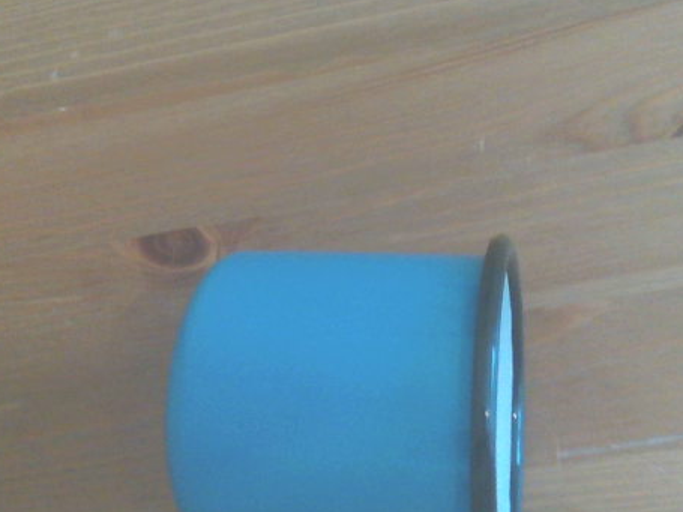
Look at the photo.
estimated depth of point (132,66): 0.329 m
true distance point (452,227) to point (568,132): 0.049 m
camera depth of point (324,259): 0.239 m
